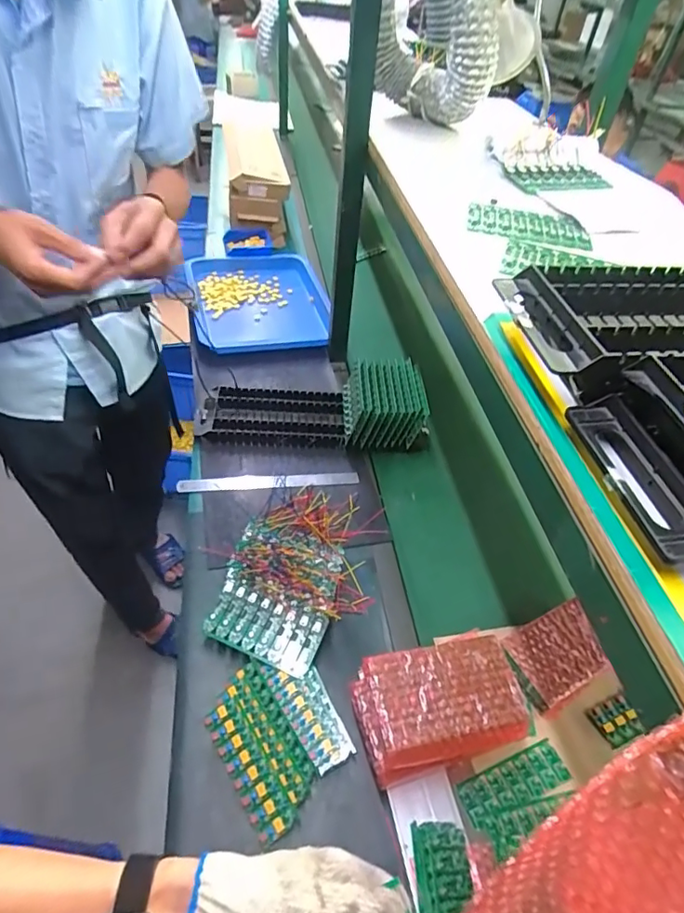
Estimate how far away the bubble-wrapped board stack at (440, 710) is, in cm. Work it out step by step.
Endpoints: (358, 728), (514, 675)
True size ~ 20.0 cm
Size in the image = sqrt((514 - 358)**2 + (728 - 675)**2) = 165 px
Focal length ~ 520 px
Distance from the camera = focal length * true size / size in the image = 520 * 20.0 / 165 = 63.0 cm
